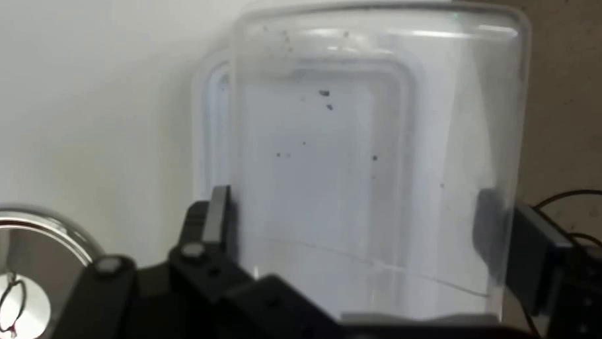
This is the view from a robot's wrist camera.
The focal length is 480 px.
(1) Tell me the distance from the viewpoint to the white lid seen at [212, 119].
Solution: About 21.9cm.
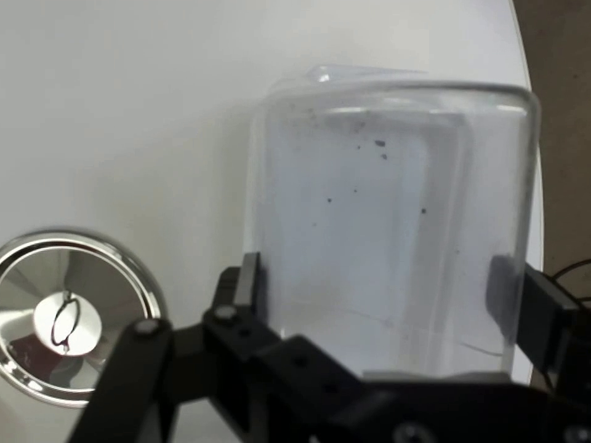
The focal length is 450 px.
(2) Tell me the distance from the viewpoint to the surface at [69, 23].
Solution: About 20.3cm.
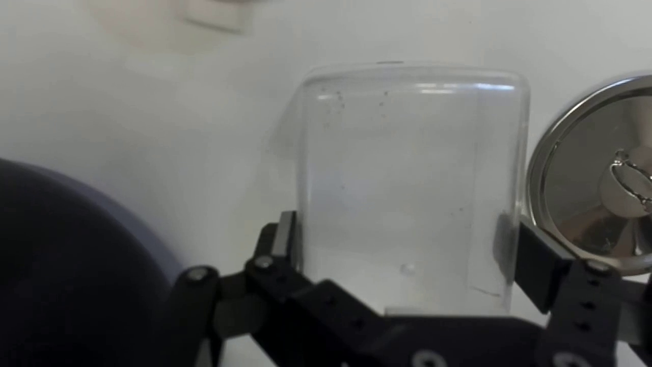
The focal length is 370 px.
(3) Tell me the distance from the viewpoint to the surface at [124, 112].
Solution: About 19.3cm.
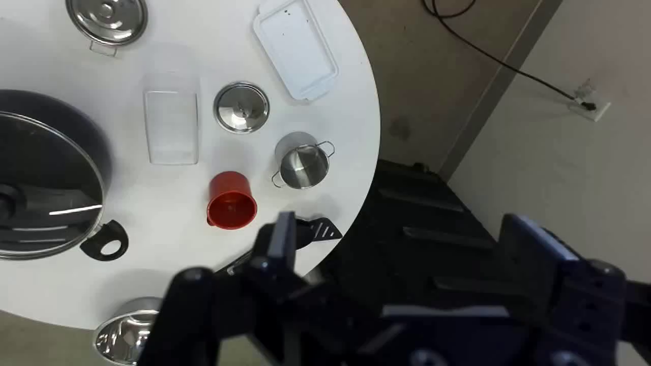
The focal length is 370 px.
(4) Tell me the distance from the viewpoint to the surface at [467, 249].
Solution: About 118.3cm.
